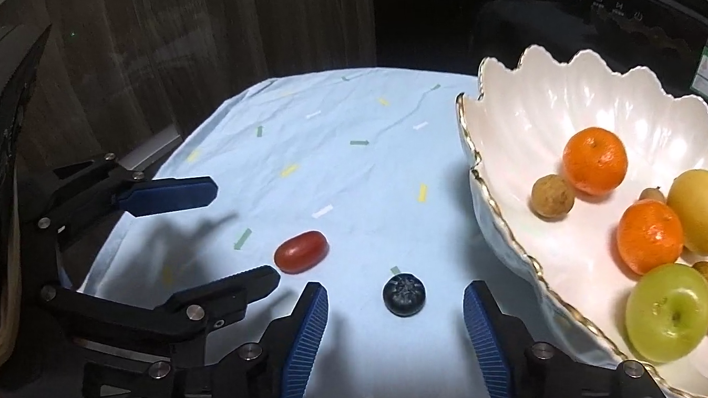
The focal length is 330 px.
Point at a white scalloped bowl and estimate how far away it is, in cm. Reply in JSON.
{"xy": [516, 126], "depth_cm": 20.9}
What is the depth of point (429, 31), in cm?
49.5
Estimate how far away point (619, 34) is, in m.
0.299
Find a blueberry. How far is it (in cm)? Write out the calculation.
Position in the image: (403, 291)
Edge pixels: (403, 273), (403, 316)
Size in pixels = 316 − 273 = 43 px
Real size ≈ 2.1 cm
Distance from the camera = focal length × real size / size in pixels = 330 × 2.1 / 43 = 16.1 cm
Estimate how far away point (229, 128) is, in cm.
26.4
